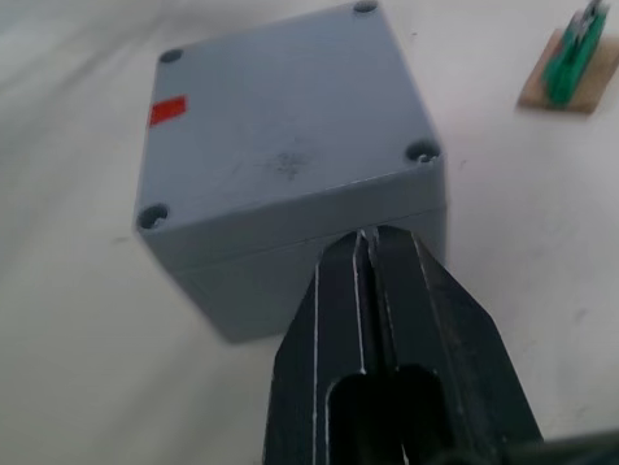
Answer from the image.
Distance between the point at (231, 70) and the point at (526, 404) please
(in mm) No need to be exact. 102
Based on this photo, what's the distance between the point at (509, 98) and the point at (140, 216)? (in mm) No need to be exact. 149
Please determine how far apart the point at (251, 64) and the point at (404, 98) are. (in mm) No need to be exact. 43
